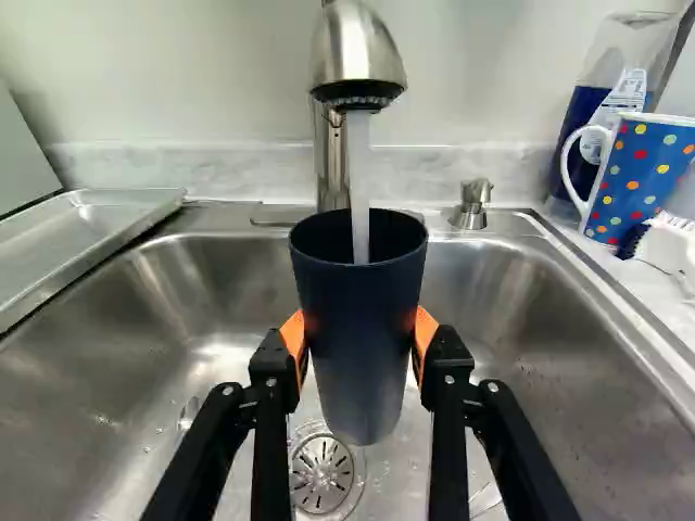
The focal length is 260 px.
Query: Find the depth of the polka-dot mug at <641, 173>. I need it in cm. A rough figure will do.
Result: around 27 centimeters
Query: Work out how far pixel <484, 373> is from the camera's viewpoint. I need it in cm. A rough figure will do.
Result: around 38 centimeters
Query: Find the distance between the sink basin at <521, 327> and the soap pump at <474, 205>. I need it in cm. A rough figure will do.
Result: around 17 centimeters
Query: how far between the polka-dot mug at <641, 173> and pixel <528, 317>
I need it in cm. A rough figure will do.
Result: around 20 centimeters
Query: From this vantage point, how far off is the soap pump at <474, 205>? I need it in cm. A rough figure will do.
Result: around 35 centimeters
